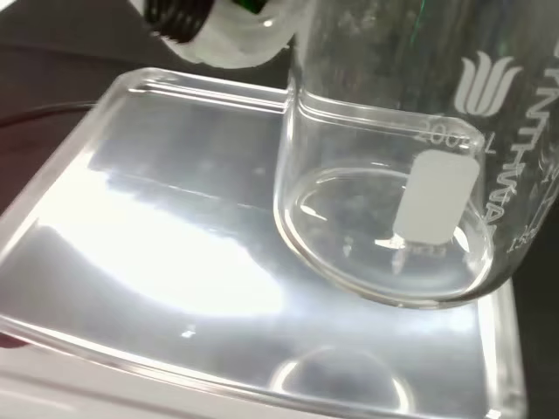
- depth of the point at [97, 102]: 37.7 centimeters
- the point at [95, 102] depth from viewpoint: 37.7 centimeters
